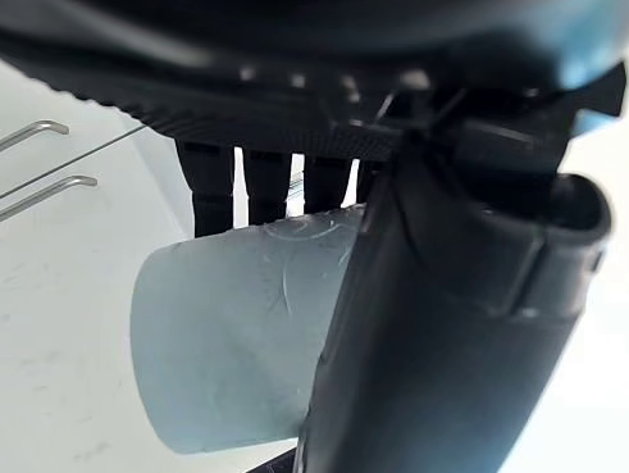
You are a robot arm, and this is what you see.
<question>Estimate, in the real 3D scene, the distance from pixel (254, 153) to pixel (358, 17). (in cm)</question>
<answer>About 8.3 cm.</answer>
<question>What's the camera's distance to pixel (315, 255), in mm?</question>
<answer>About 98 mm.</answer>
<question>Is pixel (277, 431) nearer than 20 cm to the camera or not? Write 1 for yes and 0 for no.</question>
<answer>1</answer>
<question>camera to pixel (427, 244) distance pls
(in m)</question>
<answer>About 0.052 m.</answer>
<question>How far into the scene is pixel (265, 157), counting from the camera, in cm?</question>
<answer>About 12.6 cm.</answer>
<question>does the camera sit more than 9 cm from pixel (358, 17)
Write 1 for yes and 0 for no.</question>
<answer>0</answer>
